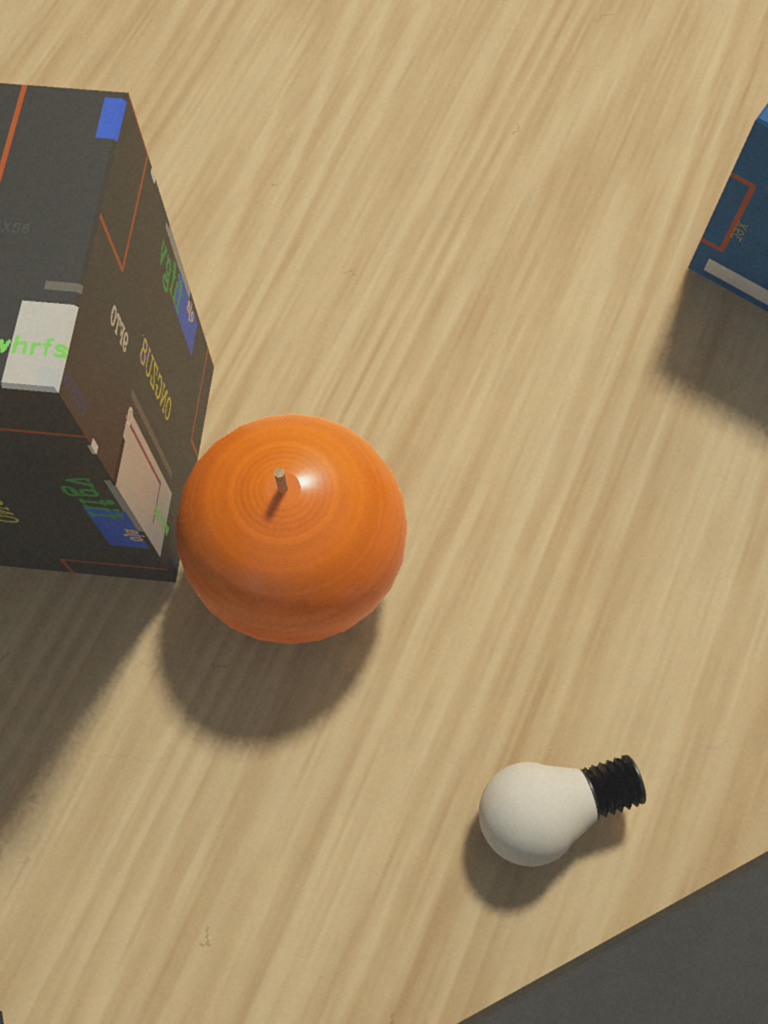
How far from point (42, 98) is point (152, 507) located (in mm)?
103

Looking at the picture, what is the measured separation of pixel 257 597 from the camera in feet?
0.876

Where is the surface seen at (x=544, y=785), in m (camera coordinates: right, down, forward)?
(0.041, 0.070, 0.272)

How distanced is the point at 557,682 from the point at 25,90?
0.667 feet

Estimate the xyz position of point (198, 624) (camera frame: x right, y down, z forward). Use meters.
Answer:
(-0.054, 0.033, 0.313)

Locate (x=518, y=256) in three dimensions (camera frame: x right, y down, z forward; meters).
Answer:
(0.045, -0.086, 0.358)

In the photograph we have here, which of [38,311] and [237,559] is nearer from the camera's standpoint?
[38,311]

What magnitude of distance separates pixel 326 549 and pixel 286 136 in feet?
0.596

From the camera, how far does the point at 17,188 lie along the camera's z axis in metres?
0.220

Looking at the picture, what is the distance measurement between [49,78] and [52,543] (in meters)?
0.192

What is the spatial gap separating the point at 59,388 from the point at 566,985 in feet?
0.597

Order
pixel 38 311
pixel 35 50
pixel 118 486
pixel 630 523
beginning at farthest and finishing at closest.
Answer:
pixel 35 50
pixel 630 523
pixel 118 486
pixel 38 311

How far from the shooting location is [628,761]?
0.281m

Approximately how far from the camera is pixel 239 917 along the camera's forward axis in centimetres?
28.4

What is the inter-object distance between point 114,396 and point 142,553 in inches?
2.59

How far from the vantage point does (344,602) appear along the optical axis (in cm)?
27.2

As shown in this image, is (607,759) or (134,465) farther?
(607,759)

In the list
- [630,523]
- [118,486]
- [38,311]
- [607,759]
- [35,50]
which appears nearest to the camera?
[38,311]

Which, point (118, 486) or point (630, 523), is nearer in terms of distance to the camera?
point (118, 486)

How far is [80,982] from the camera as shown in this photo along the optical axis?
0.914 ft

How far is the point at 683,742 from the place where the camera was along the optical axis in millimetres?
300

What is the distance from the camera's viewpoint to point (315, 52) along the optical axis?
1.281 ft

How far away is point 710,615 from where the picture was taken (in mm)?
313
